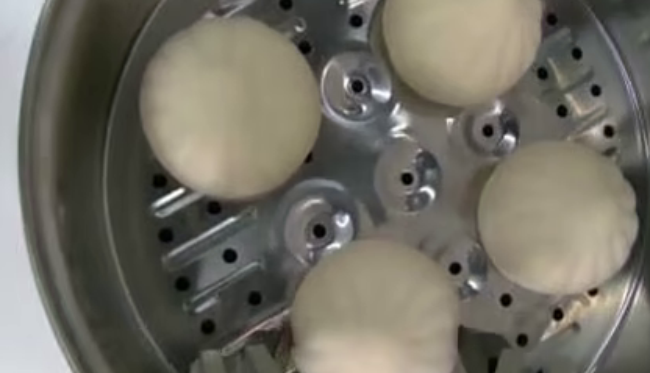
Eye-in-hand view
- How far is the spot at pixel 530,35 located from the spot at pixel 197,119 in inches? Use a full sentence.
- A straight line from the spot at pixel 530,35 to the spot at pixel 197,119 would be 5.9 inches long.
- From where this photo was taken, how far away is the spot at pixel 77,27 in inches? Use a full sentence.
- Measured from the camera, the spot at pixel 77,27 is 7.0 inches away.
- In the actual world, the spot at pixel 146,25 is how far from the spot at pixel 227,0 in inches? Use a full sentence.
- In the real scene, the spot at pixel 146,25 and the spot at pixel 227,0 are separated by 1.6 inches, point to point.
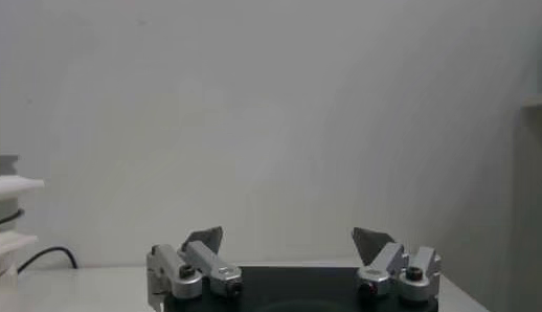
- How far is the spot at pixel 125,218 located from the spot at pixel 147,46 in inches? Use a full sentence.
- A straight line from the spot at pixel 125,218 to the spot at pixel 147,46 would be 13.0 inches long.
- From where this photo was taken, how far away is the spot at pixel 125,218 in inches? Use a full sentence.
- Measured from the camera, the spot at pixel 125,218 is 25.9 inches away.
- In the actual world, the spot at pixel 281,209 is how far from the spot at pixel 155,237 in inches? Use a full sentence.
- In the real scene, the spot at pixel 281,209 and the spot at pixel 155,237 are separated by 9.8 inches, point to point.
